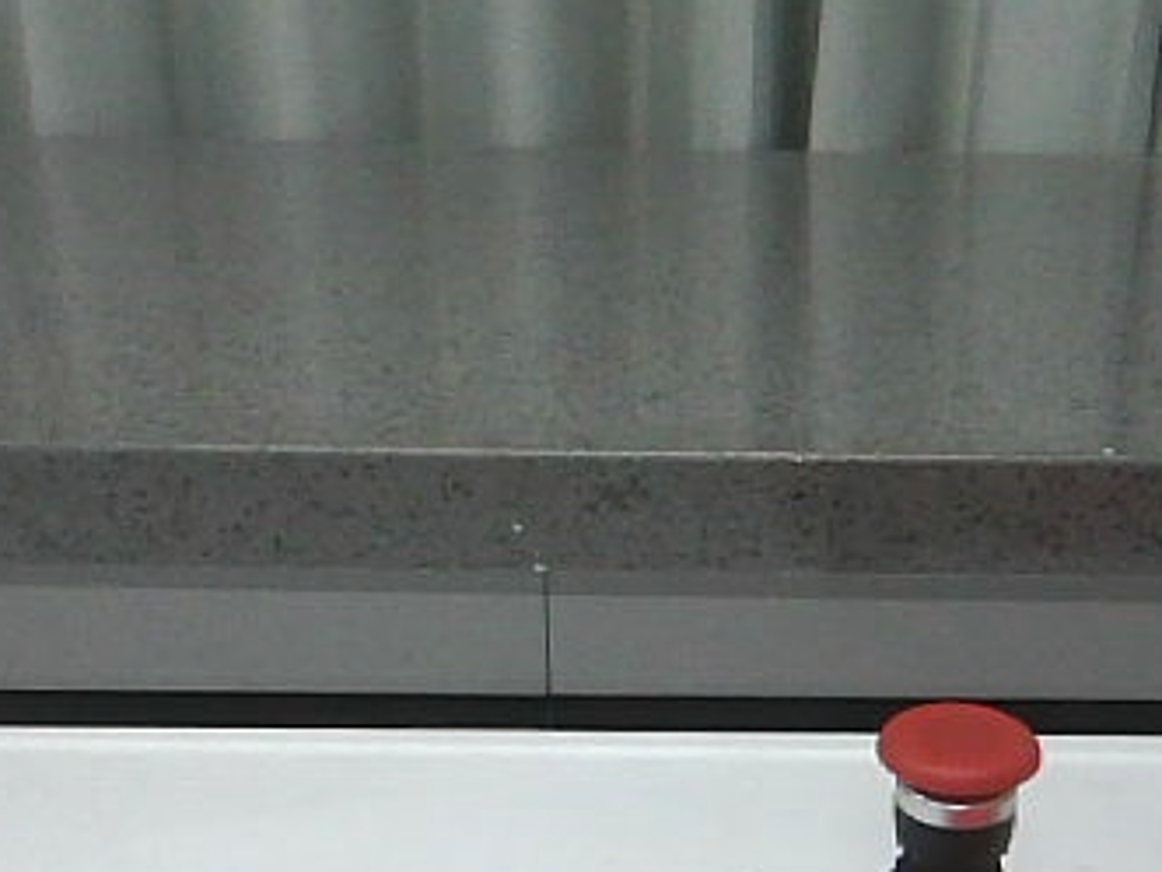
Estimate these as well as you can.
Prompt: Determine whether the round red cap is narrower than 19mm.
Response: no

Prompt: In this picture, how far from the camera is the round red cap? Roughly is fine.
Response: about 397mm

